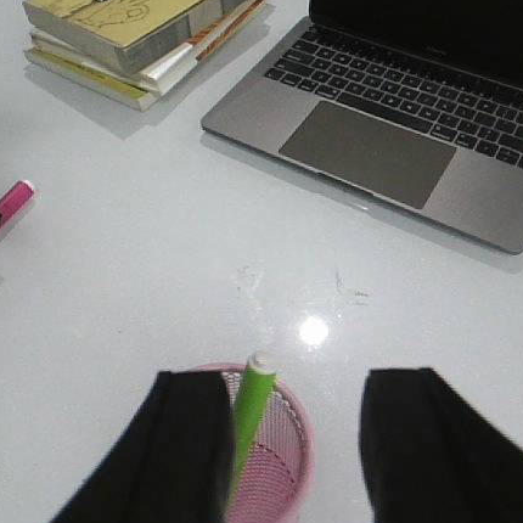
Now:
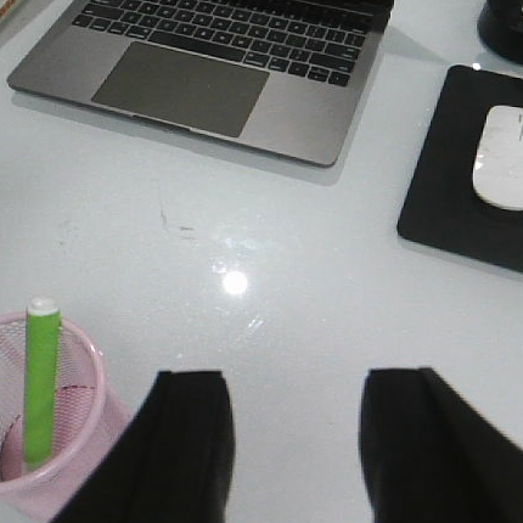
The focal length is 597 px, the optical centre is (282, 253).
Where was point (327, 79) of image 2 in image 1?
[517, 163]
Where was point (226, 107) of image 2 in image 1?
[411, 177]
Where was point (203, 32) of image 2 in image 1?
[391, 99]
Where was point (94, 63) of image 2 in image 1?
[283, 116]
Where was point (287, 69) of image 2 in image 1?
[475, 147]
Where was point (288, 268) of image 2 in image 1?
[467, 355]
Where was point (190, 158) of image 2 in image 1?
[369, 223]
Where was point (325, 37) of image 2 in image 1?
[515, 119]
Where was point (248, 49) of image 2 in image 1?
[435, 121]
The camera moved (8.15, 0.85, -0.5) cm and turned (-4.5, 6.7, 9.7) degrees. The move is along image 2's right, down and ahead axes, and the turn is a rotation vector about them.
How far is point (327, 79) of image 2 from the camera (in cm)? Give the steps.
Same point in image 1: (517, 163)
Lens distortion: small
Corrected for the turn = (517, 163) rotated by (4.5, -6.7, -9.7) degrees = (421, 87)
Shift in x = 421 − 327 = 94 px
Pixels from centre = 421 − 282 = 139 px
Depth = (focal length × move right − pixels from centre × move ahead) / shift = (597 × 8.15 − 139 × (-0.5)) / 94 = (4865.55 − (-69.5)) / 94 = 4935.05 / 94 = 52.5 cm
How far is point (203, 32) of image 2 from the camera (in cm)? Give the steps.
Same point in image 1: (391, 99)
Lens distortion: small
Corrected for the turn = (391, 99) rotated by (4.5, -6.7, -9.7) degrees = (290, 40)
Shift in x = 290 − 203 = 87 px
Pixels from centre = 290 − 282 = 8 px
Depth = (focal length × move right − pixels from centre × move ahead) / shift = (597 × 8.15 − 8 × (-0.5)) / 87 = (4865.55 − (-4)) / 87 = 4869.55 / 87 = 56.0 cm
